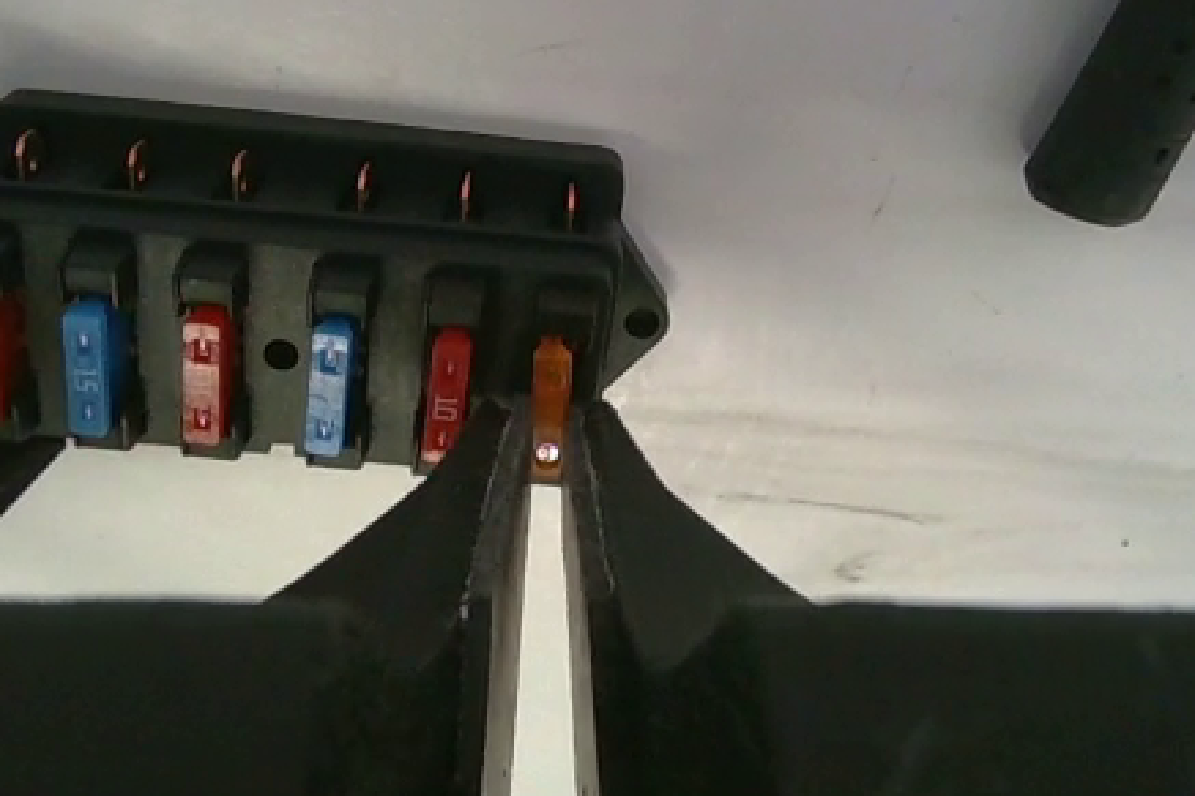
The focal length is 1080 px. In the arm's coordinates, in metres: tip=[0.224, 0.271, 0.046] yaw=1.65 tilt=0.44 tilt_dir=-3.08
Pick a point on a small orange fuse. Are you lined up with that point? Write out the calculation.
Small orange fuse: pixel (553, 354)
Where the gripper would land: (527, 373)
Offset right in the image ~ 0.003 m
Offset up in the image ~ 0.006 m
Image right, in the arm's axes = (cos(yaw), sin(yaw)) = (cos(1.65), sin(1.65)) = (-0.079, 0.997)
Image up, in the arm's axes = (-sin(yaw), cos(yaw)) = (-0.997, -0.079)
Move = offset right * image right + offset up * image up = 0.003 * (-0.079, 0.997) + 0.006 * (-0.997, -0.079) = (-0.006, 0.003) m
Target = tip + move = (0.224, 0.271) + (-0.006, 0.003) = (0.218, 0.274) m
Length of the move = sqrt((-0.006)**2 + 0.003**2) = 0.007 m
Lined up (within 0.02 m)? 0.007 < 0.02, so yes
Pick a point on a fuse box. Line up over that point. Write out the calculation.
Fuse box: pixel (225, 283)
Where the gripper would land: (527, 373)
Offset right in the image ~ -0.041 m
Offset up in the image ~ 0.018 m
Image right, in the arm's axes = (cos(yaw), sin(yaw)) = (cos(1.65), sin(1.65)) = (-0.079, 0.997)
Image up, in the arm's axes = (-sin(yaw), cos(yaw)) = (-0.997, -0.079)
Move = offset right * image right + offset up * image up = -0.041 * (-0.079, 0.997) + 0.018 * (-0.997, -0.079) = (-0.015, -0.042) m
Target = tip + move = (0.224, 0.271) + (-0.015, -0.042) = (0.209, 0.229) m
Length of the move = sqrt((-0.015)**2 + (-0.042)**2) = 0.045 m
Lined up already (within 0.02 m)? 0.045 >= 0.02, so no
